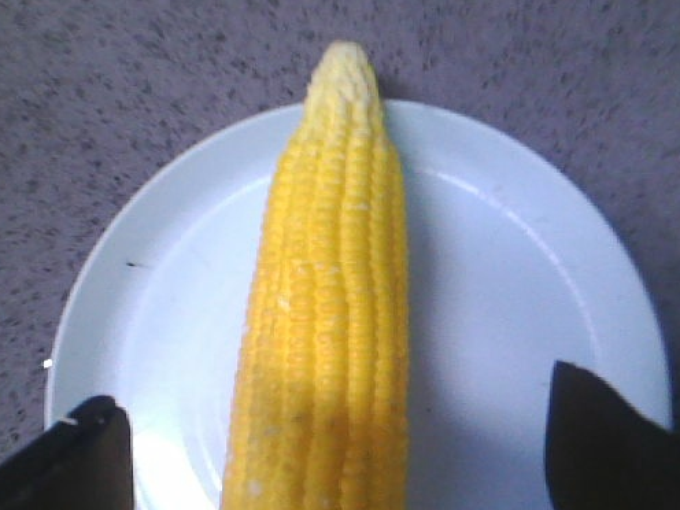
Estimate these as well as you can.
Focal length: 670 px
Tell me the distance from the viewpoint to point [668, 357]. About 20.9 centimeters.
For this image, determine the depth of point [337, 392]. About 17.1 centimeters.
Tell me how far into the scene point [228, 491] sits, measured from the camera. About 17.8 centimeters.
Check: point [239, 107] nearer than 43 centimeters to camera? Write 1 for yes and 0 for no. 1
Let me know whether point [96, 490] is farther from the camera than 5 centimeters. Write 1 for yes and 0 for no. 1
